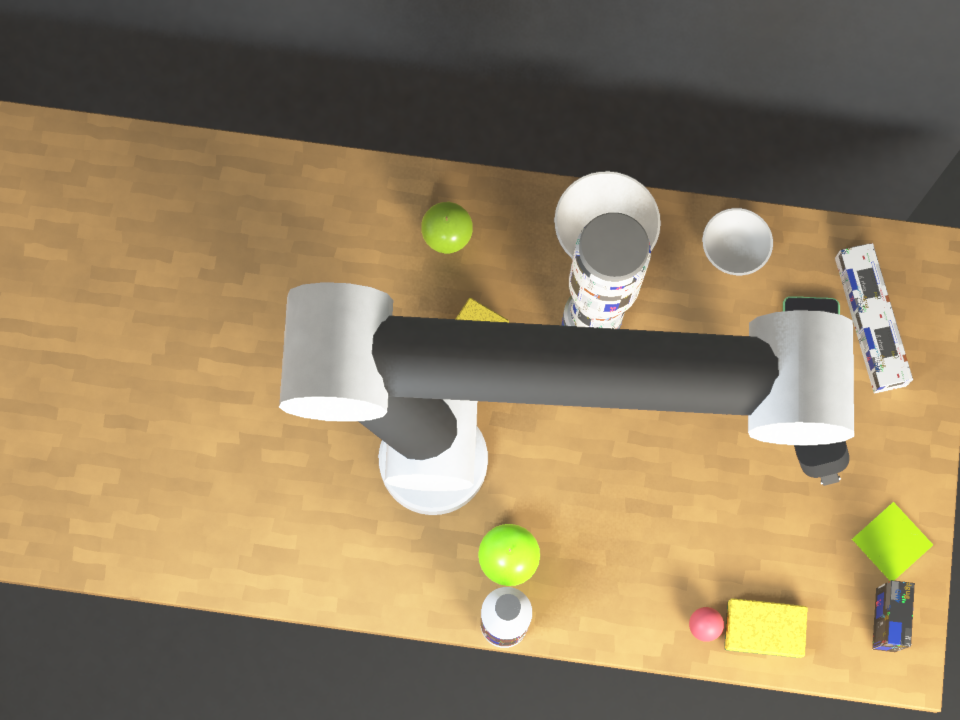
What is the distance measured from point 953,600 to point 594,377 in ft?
5.39

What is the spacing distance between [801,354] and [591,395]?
211 mm

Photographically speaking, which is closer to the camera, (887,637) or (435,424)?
(435,424)

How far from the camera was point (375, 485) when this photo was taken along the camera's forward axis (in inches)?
88.99

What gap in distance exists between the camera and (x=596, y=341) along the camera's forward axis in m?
1.74

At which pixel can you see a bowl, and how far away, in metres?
(737, 241), 2.343 metres

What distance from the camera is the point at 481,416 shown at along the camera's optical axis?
2.28 m

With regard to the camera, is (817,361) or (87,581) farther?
(87,581)

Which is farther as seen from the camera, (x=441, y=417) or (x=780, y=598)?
(x=780, y=598)

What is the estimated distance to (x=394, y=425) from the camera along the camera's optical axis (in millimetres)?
1888

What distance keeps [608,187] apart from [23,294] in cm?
78.4

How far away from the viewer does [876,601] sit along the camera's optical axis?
2.22 meters

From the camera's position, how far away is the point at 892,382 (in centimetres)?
226.3

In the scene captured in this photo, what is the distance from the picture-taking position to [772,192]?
2.82 metres

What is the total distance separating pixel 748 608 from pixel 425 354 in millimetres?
701

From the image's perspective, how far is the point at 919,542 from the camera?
2.25 metres

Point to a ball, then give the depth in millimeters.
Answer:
[706,624], 2178 millimeters

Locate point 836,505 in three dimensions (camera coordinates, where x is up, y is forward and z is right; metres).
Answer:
(-0.187, 2.260, 0.457)

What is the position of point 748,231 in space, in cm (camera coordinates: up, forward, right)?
(17.1, 234.4, 35.7)
